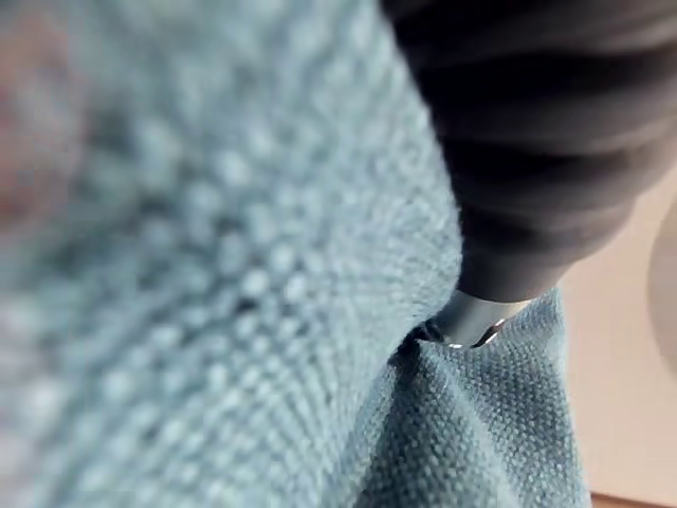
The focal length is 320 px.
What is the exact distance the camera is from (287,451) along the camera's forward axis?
6.1cm

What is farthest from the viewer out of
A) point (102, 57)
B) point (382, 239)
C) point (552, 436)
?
point (552, 436)

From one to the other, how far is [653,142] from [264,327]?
2.63 inches

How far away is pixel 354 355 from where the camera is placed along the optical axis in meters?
0.07

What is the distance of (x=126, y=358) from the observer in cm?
3.0

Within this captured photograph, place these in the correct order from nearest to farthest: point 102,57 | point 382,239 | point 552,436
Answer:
point 102,57 < point 382,239 < point 552,436

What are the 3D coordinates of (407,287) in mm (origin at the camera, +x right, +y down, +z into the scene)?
(14, 5, 72)

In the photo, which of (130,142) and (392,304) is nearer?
(130,142)

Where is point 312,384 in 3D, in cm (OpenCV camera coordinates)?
(-0.8, 2.6, 7.0)

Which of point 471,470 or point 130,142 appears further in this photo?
point 471,470

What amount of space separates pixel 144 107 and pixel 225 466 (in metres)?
0.06

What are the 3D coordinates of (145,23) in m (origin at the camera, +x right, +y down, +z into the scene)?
(-0.016, -0.019, 0.025)

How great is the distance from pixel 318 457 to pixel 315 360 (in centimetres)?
1.9

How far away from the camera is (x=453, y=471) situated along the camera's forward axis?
69 millimetres

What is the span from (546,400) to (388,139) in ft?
0.25

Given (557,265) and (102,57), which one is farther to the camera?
(557,265)

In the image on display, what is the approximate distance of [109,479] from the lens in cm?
3.0

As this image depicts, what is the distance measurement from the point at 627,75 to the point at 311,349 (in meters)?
0.06

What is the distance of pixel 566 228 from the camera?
0.07m

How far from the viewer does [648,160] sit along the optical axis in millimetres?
48

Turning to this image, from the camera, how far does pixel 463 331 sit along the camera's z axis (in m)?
0.09

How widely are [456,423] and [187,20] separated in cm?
8.2

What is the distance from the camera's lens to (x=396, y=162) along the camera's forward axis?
5.6cm
